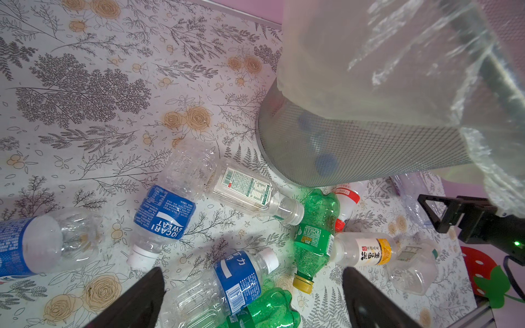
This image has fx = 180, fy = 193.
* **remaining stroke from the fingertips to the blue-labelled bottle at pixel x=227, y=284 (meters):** 0.09
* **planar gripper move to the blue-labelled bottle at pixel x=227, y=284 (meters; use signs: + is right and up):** [-0.03, -0.13]
